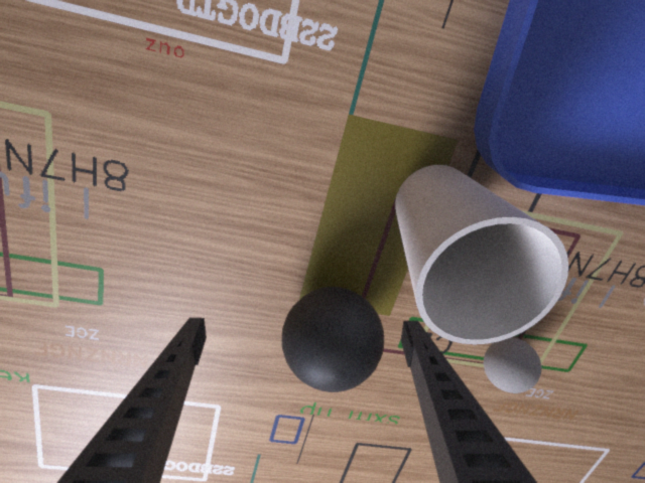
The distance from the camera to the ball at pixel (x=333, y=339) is 26.1 centimeters.
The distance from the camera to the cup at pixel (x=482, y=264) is 25.8 centimeters.
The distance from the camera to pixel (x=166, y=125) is 25.3 centimeters.
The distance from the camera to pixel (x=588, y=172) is 28.2 centimeters.
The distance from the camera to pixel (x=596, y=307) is 34.0 centimeters.
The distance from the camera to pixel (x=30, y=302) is 30.4 centimeters.
